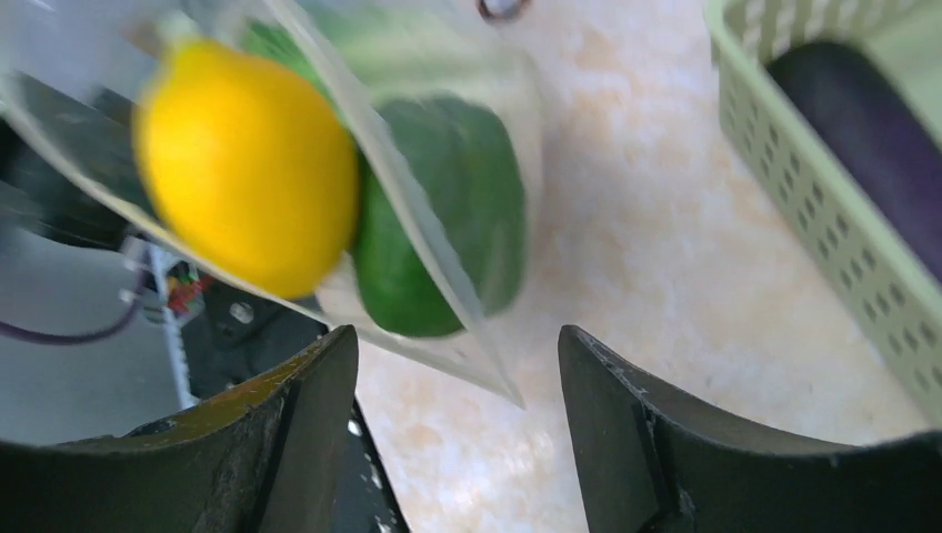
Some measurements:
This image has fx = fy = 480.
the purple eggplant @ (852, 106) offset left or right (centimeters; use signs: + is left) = -15.8
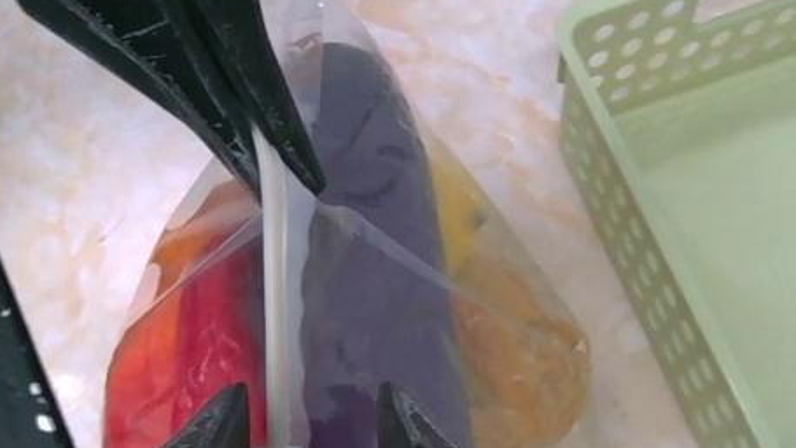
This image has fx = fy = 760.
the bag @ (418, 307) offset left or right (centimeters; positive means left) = -2.3
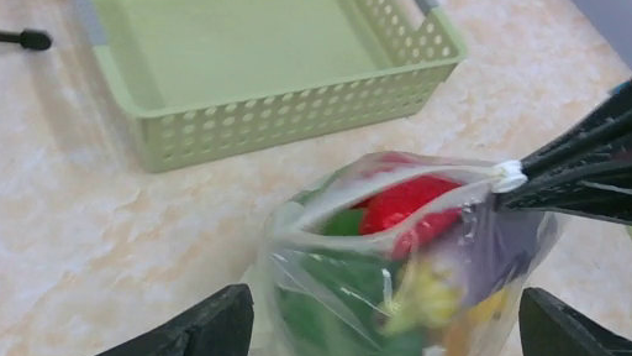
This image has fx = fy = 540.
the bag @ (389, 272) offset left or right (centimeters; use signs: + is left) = -0.3
